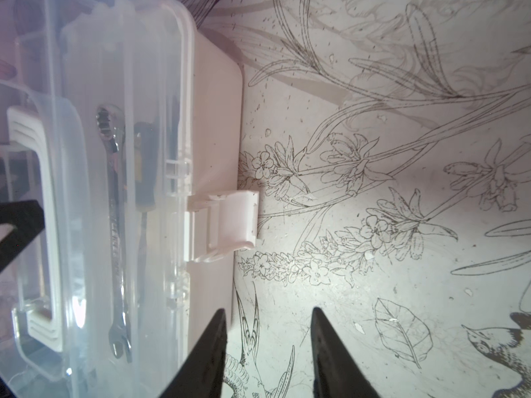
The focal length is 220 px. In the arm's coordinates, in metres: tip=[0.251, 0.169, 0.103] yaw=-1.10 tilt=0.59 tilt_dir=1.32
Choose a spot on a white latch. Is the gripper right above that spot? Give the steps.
White latch: pixel (227, 207)
Where the gripper would land: (322, 252)
Gap right in the image: about -0.064 m
Gap up in the image: about 0.035 m
Image right, in the arm's axes = (cos(yaw), sin(yaw)) = (cos(-1.10), sin(-1.10)) = (0.454, -0.891)
Image up, in the arm's axes = (-sin(yaw), cos(yaw)) = (0.891, 0.454)
Move = gap right * image right + gap up * image up = -0.064 * (0.454, -0.891) + 0.035 * (0.891, 0.454) = (0.002, 0.073) m
Goal = tip + move = (0.251, 0.169) + (0.002, 0.073) = (0.253, 0.242) m
Length of the move = sqrt(0.002^2 + 0.073^2) = 0.073 m
Lined up (within 0.02 m)? 0.073 >= 0.02, so no
